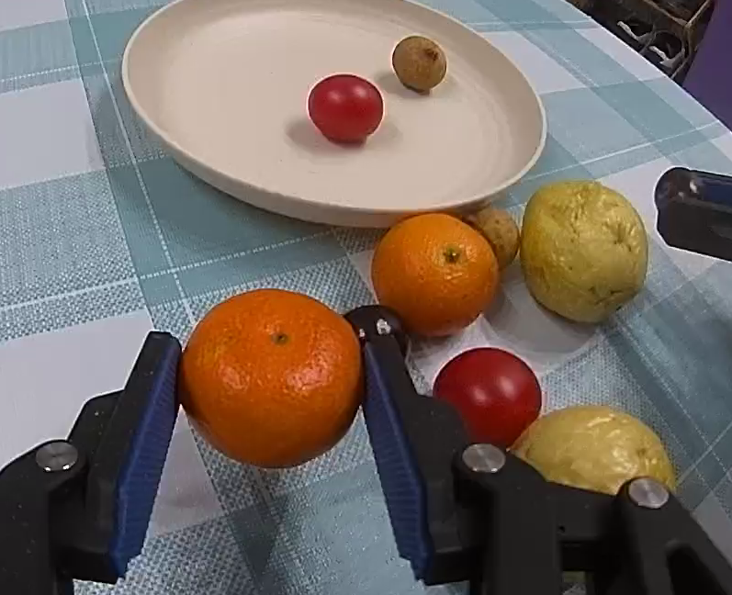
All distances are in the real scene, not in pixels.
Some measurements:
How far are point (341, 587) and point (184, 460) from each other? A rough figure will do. Estimated: 64 millimetres.
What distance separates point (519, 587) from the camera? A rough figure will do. Depth: 60 millimetres.
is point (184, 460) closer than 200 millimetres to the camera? yes
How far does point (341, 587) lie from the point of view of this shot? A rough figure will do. Looks like 157 millimetres.
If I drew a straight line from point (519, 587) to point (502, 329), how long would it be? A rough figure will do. approx 177 millimetres
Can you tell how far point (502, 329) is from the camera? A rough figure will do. About 232 millimetres.
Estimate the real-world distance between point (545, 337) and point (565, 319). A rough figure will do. Somewhere around 16 millimetres.
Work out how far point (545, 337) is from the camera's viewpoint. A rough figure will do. I'd say 234 millimetres.
